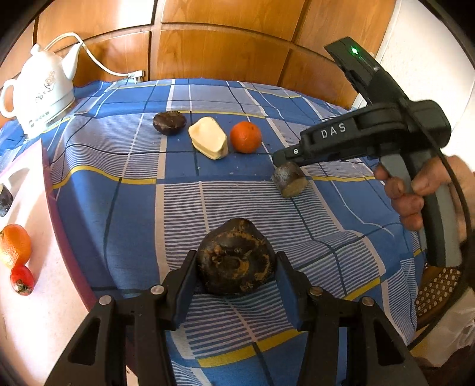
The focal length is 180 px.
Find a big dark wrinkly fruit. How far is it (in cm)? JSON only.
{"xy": [235, 255], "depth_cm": 9.6}
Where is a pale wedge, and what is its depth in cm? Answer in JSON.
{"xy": [208, 142], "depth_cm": 18.4}
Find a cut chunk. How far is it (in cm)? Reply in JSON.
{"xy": [289, 179], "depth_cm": 16.5}
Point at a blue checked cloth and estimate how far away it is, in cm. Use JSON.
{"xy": [133, 223], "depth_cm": 12.6}
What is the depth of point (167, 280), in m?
0.08
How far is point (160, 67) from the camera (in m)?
0.35
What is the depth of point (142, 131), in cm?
20.7
